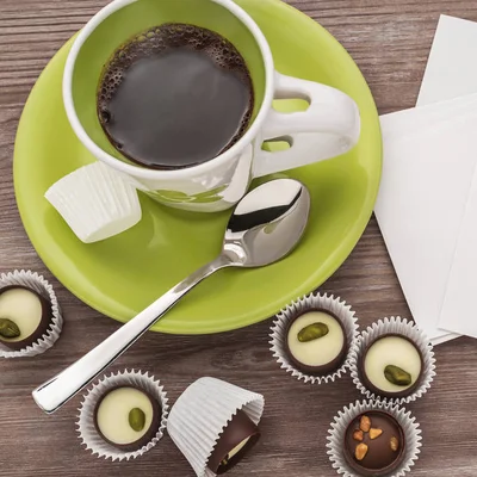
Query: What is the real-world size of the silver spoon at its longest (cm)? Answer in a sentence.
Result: My estimate is 14.0 cm.
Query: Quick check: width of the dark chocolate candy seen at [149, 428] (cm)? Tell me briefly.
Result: 2.7 cm, roughly.
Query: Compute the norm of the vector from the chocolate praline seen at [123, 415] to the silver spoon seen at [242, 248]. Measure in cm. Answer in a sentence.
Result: I get 8.5 cm.
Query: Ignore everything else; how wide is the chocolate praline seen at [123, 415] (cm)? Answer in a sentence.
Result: That'd be about 2.8 cm.
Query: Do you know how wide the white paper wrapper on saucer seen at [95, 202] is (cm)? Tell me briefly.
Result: About 3.8 cm.
